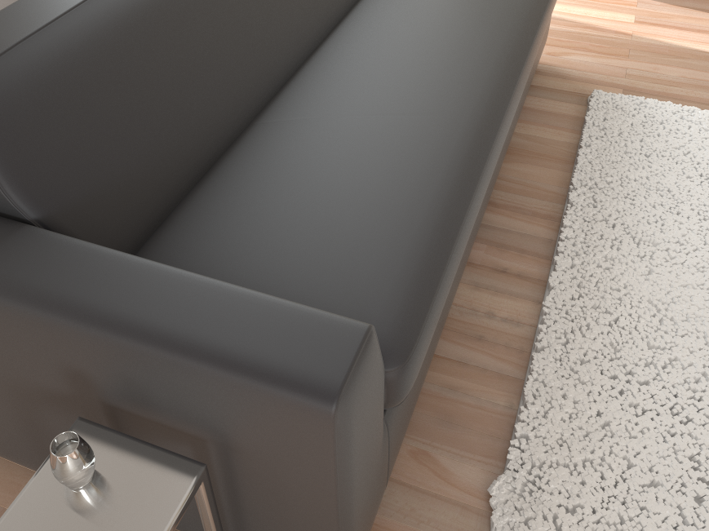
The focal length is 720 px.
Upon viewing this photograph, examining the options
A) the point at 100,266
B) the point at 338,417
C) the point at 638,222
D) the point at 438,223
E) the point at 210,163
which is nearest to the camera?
the point at 338,417

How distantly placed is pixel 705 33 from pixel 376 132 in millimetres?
2101

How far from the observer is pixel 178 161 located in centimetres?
148

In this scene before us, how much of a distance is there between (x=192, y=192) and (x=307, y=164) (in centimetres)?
26

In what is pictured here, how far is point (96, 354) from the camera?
1.09 m

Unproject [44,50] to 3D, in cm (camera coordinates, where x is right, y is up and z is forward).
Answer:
(-57, 39, 128)

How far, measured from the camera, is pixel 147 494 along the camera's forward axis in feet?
3.52

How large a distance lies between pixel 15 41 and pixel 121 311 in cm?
58

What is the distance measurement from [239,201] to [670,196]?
1.39 meters

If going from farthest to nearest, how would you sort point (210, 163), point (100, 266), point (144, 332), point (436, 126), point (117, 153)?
point (436, 126) → point (210, 163) → point (117, 153) → point (100, 266) → point (144, 332)

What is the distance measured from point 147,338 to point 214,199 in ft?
1.73

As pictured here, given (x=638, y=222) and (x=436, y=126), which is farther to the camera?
(x=638, y=222)

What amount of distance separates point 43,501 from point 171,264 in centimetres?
47

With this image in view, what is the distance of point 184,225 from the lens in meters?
1.45

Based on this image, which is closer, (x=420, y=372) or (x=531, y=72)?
(x=420, y=372)

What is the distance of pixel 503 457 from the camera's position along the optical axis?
163 centimetres

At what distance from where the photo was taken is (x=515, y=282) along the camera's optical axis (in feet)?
6.53

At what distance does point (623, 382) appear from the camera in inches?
67.8

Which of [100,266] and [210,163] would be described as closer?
[100,266]

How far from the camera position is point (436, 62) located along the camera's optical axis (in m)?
1.91

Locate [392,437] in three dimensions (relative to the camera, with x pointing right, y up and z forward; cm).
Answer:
(7, -32, 140)

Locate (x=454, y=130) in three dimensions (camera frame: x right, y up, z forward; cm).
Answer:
(24, 32, 169)

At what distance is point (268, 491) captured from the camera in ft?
3.88
